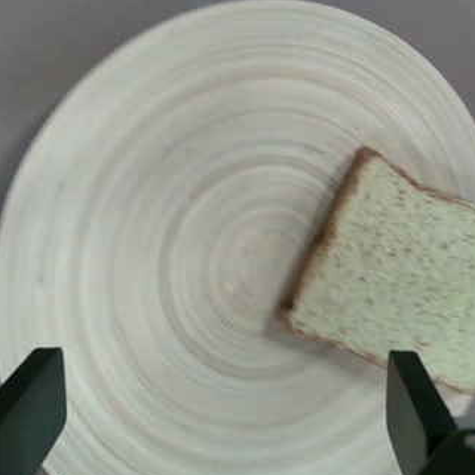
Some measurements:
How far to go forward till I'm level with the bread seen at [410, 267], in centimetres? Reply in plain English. Moving straight along its axis, the tool tip reaches the level of the bread seen at [410, 267] after 17.4 cm.
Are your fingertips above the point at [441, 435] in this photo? Yep.
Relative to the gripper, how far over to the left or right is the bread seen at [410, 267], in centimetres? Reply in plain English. The horizontal offset in the image from the tool tip to the bread seen at [410, 267] is 9.8 cm to the right.
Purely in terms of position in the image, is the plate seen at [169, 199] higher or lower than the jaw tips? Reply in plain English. The plate seen at [169, 199] is higher in the image.
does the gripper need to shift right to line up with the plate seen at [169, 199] nope
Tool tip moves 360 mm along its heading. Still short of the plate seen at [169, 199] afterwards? nope
